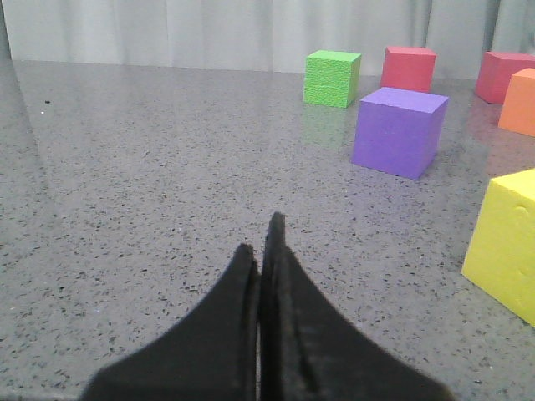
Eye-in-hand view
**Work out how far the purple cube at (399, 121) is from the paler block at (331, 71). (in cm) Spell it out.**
Twenty-one centimetres

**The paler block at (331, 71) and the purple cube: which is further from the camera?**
The paler block

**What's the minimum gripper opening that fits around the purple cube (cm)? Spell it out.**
Seven centimetres

